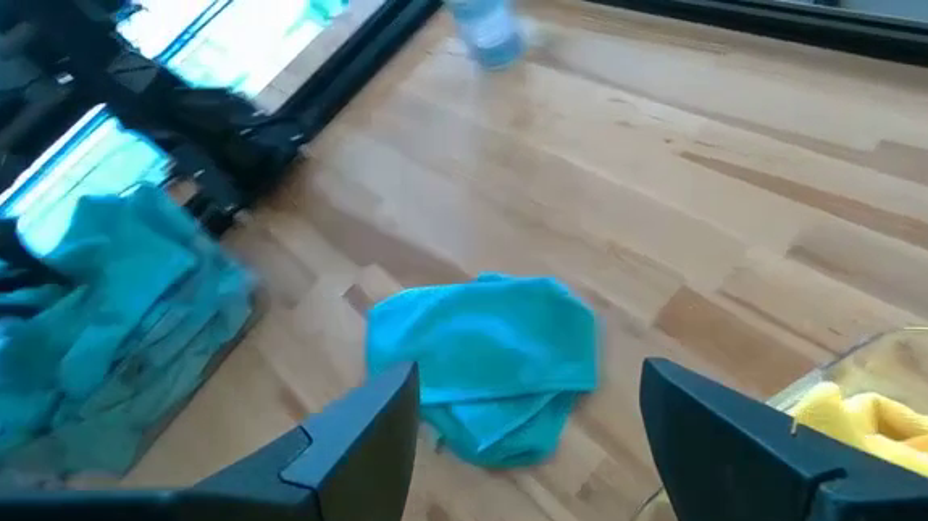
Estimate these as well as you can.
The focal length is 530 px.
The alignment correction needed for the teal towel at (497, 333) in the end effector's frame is 0.3 centimetres left and 10.6 centimetres down.
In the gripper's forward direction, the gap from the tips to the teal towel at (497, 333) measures 25.1 centimetres.
